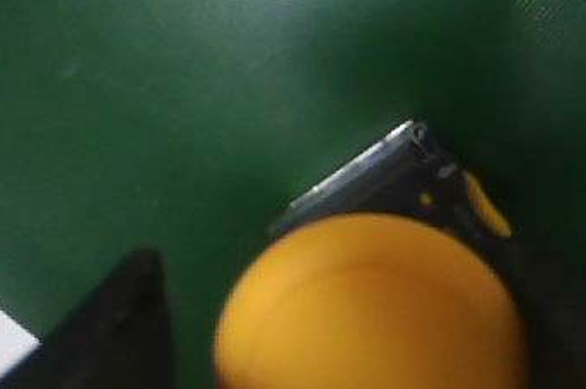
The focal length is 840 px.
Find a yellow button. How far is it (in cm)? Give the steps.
Position in the image: (371, 343)
Endpoints: (216, 362), (523, 362)
Span in the image = 523 − 216 = 307 px
Actual span ≈ 4.0 cm
Depth = focal length × actual span ÷ span in the image = 840 × 4.0 ÷ 307 = 10.9 cm
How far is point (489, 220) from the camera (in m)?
0.16
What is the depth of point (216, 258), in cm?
17.5
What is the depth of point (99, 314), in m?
0.09
